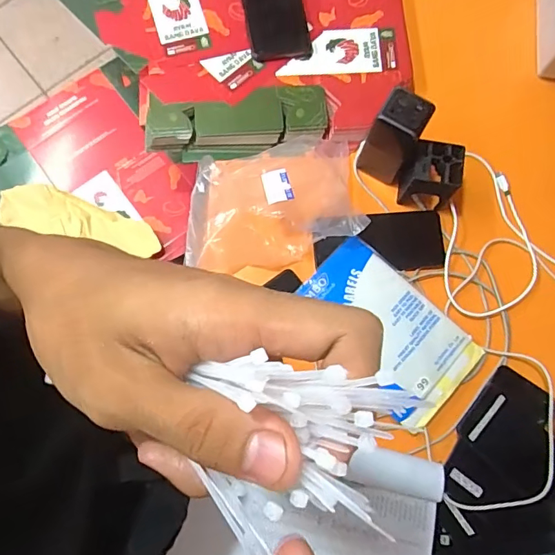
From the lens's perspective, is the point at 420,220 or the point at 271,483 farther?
the point at 420,220

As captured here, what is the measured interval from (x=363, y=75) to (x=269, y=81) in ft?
0.412

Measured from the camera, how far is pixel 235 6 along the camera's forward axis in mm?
641

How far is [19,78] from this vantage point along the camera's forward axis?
170.1 cm

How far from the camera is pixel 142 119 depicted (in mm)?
655

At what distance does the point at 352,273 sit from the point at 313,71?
277mm

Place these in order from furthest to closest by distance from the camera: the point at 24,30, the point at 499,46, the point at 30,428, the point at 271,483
the point at 24,30, the point at 499,46, the point at 30,428, the point at 271,483

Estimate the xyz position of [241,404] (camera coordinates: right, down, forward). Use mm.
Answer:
(-9, 32, 119)

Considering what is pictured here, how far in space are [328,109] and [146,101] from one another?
0.246 metres

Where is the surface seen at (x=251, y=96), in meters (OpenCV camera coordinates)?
(-0.034, -0.238, 0.618)

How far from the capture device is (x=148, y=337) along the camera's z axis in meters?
0.142

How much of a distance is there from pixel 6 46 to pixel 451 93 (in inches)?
67.06

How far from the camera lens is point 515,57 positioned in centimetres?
70.1

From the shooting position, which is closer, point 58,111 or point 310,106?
point 310,106

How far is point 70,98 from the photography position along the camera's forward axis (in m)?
0.799

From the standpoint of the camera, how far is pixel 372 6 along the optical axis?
64.7 cm

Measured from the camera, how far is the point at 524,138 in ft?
2.442

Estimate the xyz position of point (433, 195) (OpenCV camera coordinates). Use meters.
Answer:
(0.198, -0.104, 0.594)

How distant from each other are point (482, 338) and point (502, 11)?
18.73 inches

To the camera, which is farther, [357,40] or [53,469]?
[357,40]

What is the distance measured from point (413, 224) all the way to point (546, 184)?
292mm

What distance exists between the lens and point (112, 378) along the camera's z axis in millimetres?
139

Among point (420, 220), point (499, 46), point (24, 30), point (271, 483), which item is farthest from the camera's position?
point (24, 30)
